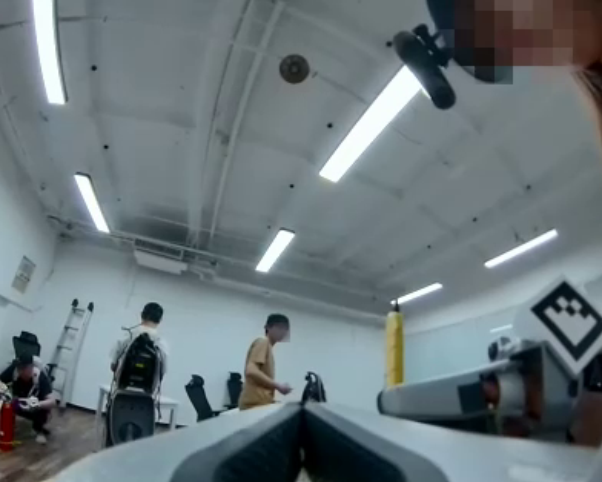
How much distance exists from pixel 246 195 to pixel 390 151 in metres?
1.901

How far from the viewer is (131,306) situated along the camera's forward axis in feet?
10.108

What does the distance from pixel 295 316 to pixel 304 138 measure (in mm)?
3122

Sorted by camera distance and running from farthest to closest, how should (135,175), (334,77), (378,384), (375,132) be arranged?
(378,384) → (135,175) → (334,77) → (375,132)

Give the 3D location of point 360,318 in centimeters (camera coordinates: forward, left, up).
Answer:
(494.1, -135.8, -171.9)

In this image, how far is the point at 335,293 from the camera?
4668 mm

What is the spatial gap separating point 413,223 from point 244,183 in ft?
8.498

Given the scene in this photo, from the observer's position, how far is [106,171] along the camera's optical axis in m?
2.450

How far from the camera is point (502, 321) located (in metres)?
3.063

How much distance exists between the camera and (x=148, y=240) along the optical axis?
2.992 meters

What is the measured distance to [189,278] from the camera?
377.2 centimetres

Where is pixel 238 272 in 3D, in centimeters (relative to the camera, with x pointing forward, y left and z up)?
(397.9, 110.1, -53.8)

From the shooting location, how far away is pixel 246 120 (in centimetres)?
227.4

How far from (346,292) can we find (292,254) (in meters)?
1.478

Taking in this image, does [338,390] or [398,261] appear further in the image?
[398,261]

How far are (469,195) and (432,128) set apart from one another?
50.20 inches

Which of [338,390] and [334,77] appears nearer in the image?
[334,77]

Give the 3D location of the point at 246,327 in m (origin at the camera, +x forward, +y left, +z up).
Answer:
(3.753, 0.955, -1.495)

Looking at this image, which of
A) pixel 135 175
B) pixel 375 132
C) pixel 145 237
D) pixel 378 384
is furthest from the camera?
pixel 378 384

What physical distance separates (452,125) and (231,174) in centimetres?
257.5

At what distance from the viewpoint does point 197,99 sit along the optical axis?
77.04 inches

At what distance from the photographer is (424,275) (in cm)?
469.1

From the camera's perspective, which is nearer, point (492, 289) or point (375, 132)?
point (375, 132)
